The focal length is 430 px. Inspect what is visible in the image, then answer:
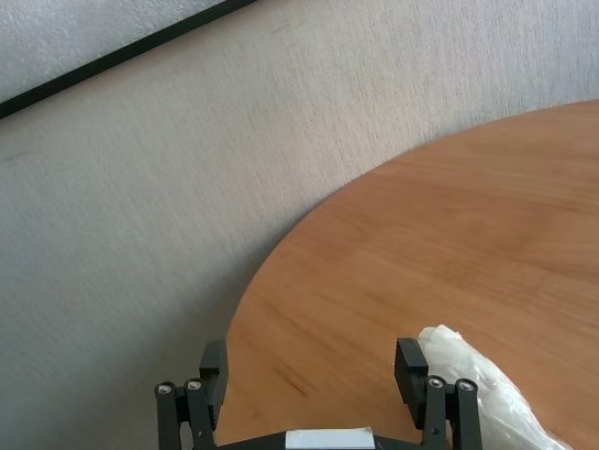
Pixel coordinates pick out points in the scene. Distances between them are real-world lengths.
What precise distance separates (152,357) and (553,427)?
0.453 m

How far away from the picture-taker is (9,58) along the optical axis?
0.364 metres

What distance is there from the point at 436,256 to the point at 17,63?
406 millimetres

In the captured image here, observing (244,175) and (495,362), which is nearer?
(495,362)

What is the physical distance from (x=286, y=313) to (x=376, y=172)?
0.810 ft

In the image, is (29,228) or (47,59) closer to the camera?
(47,59)

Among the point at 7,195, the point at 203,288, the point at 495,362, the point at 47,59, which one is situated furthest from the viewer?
the point at 203,288

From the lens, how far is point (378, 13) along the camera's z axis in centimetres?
49.8

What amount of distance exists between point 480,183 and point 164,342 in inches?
16.49

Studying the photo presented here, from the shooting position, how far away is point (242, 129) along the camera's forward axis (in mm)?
484

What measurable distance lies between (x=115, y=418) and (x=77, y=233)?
267mm

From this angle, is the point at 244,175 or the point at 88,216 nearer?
the point at 88,216

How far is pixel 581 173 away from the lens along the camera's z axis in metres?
0.408

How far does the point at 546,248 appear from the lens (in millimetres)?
347

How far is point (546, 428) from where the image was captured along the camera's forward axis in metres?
0.238

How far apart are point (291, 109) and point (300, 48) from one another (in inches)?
2.58

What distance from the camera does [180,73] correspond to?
43.9 cm

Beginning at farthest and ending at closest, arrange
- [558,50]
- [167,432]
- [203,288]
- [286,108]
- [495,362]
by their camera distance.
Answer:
1. [558,50]
2. [203,288]
3. [286,108]
4. [495,362]
5. [167,432]

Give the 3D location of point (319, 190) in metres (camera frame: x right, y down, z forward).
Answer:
(0.025, -0.043, 0.550)

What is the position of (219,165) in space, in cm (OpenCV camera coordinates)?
(-9.1, -6.7, 48.9)

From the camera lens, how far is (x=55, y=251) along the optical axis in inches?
17.84

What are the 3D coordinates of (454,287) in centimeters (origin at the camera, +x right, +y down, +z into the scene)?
(12.3, 5.0, 34.6)

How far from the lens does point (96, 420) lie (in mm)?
547
